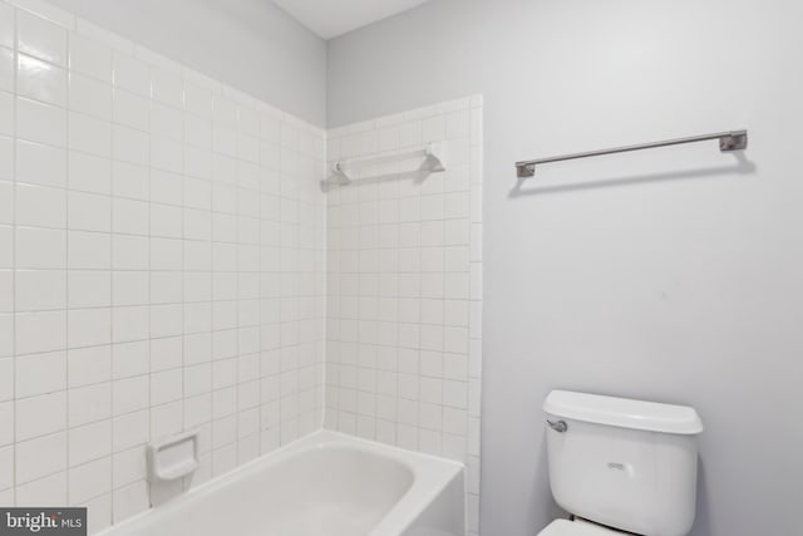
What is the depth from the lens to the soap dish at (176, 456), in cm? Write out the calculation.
Edges: (147, 456), (198, 456)
Physical size across the view ≈ 16.9 cm
Size in pixels = 198 - 147 = 51 px
Focal length ≈ 410 px
Depth = focal length · physical size / size in pixels = 410 · 16.9 / 51 = 135.9 cm
